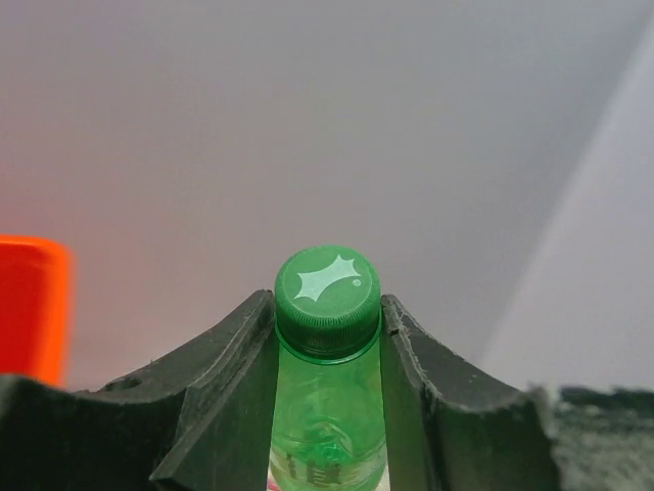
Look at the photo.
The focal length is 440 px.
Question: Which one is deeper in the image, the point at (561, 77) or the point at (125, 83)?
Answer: The point at (561, 77)

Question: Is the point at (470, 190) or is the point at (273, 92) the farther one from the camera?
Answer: The point at (470, 190)

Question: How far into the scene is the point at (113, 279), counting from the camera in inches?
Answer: 28.0 inches

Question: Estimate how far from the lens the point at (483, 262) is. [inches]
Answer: 37.2 inches

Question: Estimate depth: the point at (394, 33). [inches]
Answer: 25.5 inches

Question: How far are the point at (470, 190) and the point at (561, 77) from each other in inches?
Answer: 9.9 inches

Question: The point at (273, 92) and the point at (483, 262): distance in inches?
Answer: 22.7 inches

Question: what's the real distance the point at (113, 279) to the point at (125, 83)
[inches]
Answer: 12.0 inches

